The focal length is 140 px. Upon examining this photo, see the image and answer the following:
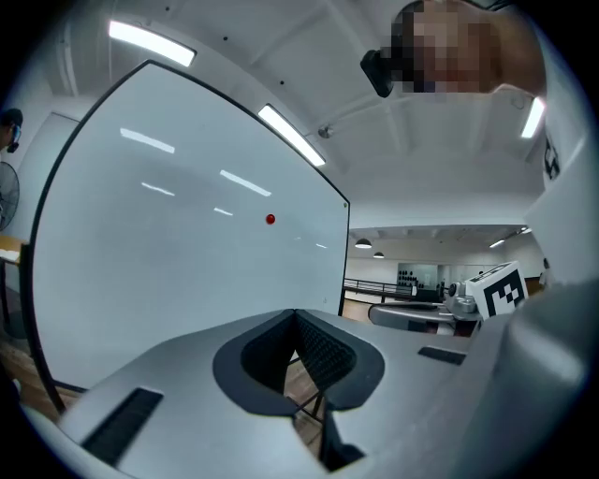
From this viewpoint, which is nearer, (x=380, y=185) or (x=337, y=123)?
(x=337, y=123)

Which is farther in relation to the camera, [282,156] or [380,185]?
[380,185]

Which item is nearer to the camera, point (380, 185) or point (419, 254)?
point (380, 185)

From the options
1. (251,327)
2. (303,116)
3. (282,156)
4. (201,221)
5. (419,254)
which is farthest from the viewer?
(419,254)

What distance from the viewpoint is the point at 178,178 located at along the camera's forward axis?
0.233 m

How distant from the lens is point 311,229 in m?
0.571

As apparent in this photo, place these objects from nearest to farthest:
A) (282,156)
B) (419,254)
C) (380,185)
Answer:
(282,156) → (380,185) → (419,254)

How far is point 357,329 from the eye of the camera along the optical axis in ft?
0.231

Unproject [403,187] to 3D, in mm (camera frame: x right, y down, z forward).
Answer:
(1800, -897, 2024)

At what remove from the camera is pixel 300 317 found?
9.3 cm

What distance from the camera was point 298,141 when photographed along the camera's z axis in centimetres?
158.8

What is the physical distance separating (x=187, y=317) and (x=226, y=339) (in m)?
0.296

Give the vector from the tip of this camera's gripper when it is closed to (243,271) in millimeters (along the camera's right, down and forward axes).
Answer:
(-153, 31, 242)

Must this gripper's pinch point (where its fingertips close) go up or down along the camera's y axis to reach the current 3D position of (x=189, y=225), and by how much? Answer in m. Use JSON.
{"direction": "up", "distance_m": 0.083}

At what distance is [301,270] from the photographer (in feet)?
1.713

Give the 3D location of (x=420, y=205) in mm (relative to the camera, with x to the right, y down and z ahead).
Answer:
(1999, -565, 1870)

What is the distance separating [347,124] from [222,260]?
2.026 m

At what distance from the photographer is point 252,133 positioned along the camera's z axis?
365mm

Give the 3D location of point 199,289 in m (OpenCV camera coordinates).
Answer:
(-0.219, 0.111, 0.265)

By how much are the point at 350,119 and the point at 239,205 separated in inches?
73.76

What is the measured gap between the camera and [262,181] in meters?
0.400

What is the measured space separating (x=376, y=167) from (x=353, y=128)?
1.002 meters

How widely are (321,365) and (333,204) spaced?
2.361 ft

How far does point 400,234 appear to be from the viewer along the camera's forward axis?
4.553 metres

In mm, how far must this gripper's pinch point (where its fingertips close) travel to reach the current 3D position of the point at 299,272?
410

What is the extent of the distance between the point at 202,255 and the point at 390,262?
20.848 ft

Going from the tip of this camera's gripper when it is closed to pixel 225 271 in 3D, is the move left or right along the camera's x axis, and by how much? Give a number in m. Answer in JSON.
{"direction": "left", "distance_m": 0.186}
